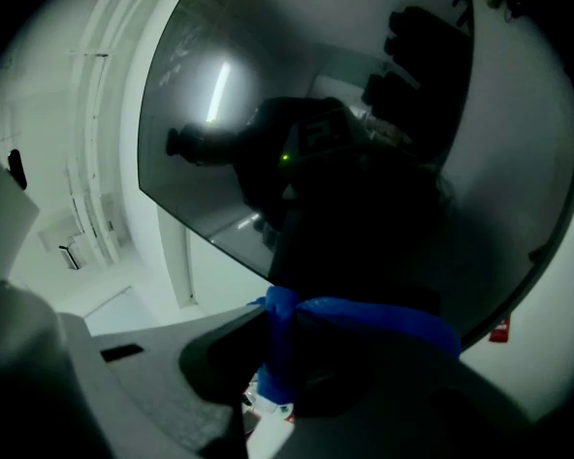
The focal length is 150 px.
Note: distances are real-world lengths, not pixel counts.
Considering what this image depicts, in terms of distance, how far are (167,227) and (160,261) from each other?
36.1cm

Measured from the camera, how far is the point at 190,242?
33.04 inches

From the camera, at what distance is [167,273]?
0.858 meters

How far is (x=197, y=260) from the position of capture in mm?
876

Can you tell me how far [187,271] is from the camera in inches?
40.06

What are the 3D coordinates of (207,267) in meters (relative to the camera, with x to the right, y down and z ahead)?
(-0.513, 0.244, 0.852)

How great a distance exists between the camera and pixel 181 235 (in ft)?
2.729

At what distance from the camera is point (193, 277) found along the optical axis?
1.011 meters

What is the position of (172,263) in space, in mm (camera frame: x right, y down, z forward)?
(-796, 235, 845)

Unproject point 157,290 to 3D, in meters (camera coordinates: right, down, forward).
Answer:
(-1.326, 0.625, 1.132)

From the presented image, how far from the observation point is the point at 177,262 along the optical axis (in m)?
0.892

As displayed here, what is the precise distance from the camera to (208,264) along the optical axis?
83.0cm

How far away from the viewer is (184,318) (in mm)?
1062
